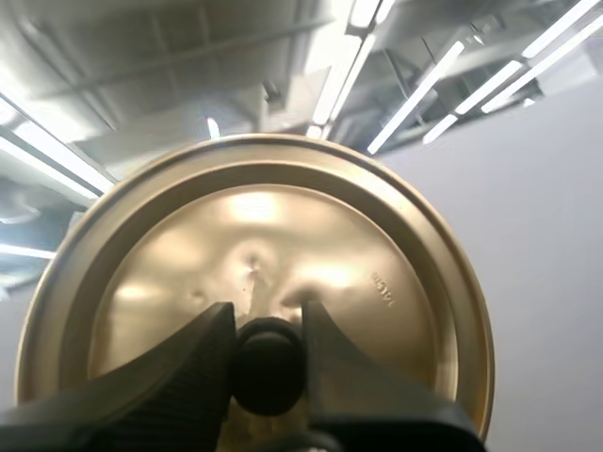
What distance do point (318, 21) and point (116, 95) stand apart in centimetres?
120.2

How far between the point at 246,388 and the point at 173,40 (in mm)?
2029

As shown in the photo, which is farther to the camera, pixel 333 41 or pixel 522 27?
pixel 522 27

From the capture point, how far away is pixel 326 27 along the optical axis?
2.015 meters

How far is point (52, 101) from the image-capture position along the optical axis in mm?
1932

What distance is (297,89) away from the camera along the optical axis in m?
2.864

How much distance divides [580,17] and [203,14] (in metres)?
2.486

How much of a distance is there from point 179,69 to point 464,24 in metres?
1.920

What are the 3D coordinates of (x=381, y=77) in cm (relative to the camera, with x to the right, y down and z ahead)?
(74.2, -150.4, 372.1)

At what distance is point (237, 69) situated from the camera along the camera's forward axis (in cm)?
215.2

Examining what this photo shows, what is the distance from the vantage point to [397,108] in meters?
3.709

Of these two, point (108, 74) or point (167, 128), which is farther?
point (167, 128)

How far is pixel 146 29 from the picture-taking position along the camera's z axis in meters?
1.679

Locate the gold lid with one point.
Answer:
(377, 273)

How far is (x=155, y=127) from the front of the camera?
8.225 feet

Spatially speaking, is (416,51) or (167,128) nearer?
(167,128)

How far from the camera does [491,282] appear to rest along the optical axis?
1.390 feet

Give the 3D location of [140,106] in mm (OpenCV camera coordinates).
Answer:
(-1023, -724, 2226)
